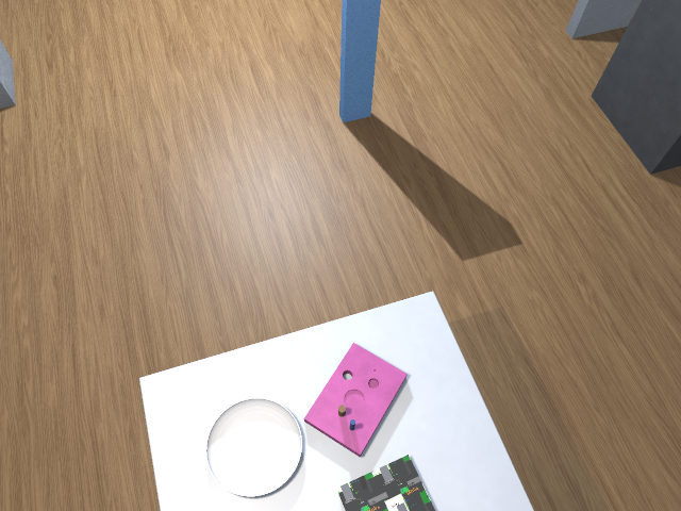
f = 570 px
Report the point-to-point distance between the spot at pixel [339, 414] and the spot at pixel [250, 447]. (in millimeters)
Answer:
179
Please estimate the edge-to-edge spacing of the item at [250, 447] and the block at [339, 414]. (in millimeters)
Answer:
14
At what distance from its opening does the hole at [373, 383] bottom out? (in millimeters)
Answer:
8
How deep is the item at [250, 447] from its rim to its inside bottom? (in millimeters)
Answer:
19
